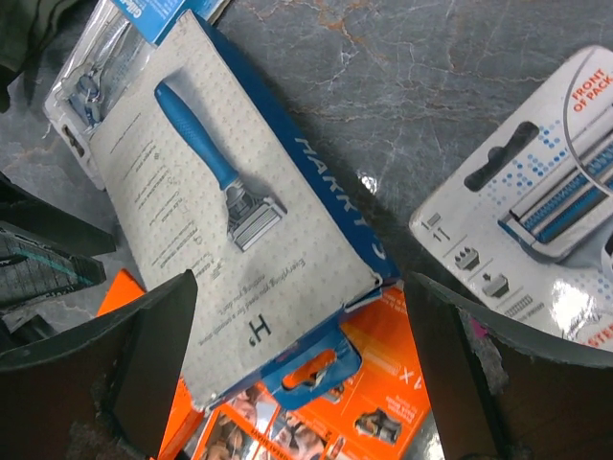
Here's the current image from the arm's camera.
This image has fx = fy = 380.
- the depth at the spot at column 34, row 372? Give it in m.
- 0.061 metres
- the depth at the spot at column 261, row 119? Give it in m.
- 0.179 metres
- the depth at the spot at column 218, row 58? Give it in m.
- 0.196 metres
- the depth at the spot at column 422, row 205? Give it in m.
- 0.172 metres
- the depth at the spot at column 37, row 78? Give it in m.
- 0.324 metres
- the depth at the spot at column 149, row 281? Give it in m.
- 0.206 metres
- Give the depth of the spot at column 274, row 81 relative to the camera. Give it in m.
- 0.226 metres
- Measure the spot at column 34, row 372 to the spot at column 274, row 81, straight line. Give it in m.
- 0.202 metres
